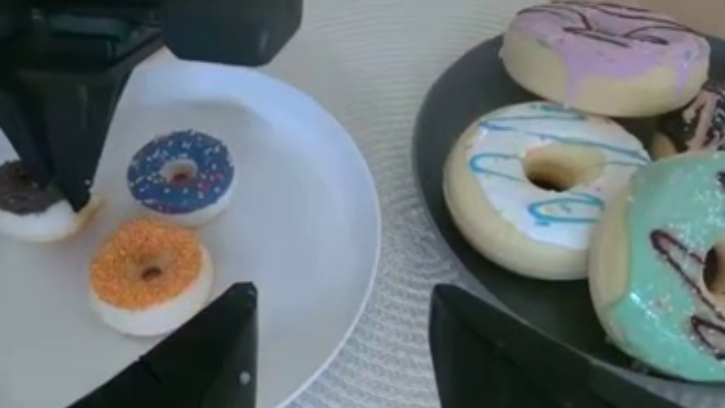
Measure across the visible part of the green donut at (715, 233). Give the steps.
Actual size ≈ 7.4 cm
Opposite edges: (715, 153), (715, 382)
Apparent size = 382 − 153 = 229 px
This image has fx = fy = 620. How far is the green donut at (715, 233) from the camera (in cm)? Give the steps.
Distance = focal length × actual size ÷ apparent size = 620 × 7.4 ÷ 229 = 20.0 cm
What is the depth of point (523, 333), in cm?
8.7
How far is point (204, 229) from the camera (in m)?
0.261
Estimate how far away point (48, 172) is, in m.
0.234
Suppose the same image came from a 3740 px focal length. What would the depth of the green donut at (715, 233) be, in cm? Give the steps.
Distance = focal length × actual size ÷ apparent size = 3740 × 7.4 ÷ 229 = 120.9 cm
